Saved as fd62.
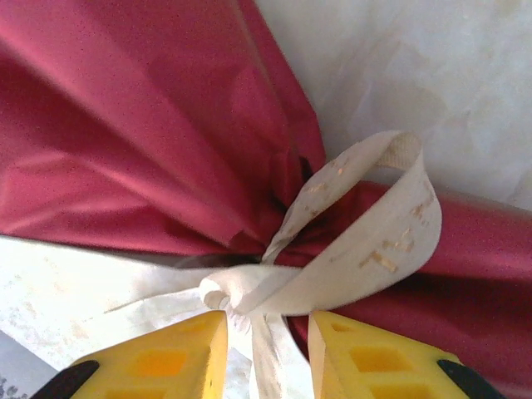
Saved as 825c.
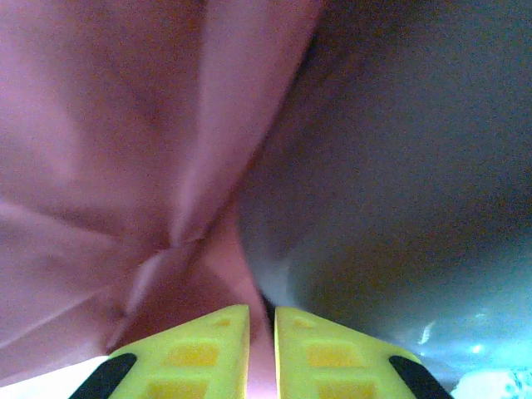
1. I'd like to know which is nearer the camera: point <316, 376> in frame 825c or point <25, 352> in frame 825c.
Point <316, 376> in frame 825c.
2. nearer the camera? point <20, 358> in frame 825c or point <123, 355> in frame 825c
Point <123, 355> in frame 825c.
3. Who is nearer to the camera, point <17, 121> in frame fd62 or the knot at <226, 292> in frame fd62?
Point <17, 121> in frame fd62.
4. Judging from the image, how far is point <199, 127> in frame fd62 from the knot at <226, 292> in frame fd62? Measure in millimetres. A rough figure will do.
About 63 millimeters.
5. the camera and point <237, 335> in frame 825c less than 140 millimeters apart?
Yes.
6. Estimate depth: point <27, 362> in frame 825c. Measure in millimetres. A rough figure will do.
About 140 millimeters.
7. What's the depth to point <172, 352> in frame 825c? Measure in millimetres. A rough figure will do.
About 69 millimeters.
